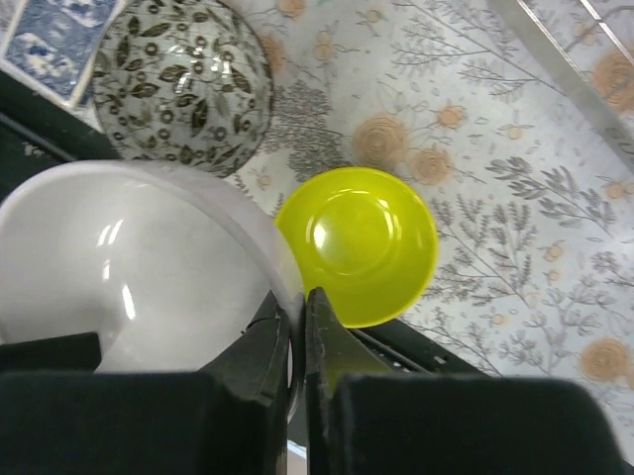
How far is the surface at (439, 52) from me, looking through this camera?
30.6 cm.
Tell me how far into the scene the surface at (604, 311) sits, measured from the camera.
34.9 cm.
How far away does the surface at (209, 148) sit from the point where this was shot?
31.0 cm.
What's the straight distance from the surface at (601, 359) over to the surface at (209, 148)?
35.9 cm.
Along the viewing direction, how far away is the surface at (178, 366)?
17.6 cm.
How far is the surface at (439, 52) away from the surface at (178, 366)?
26.8 cm.
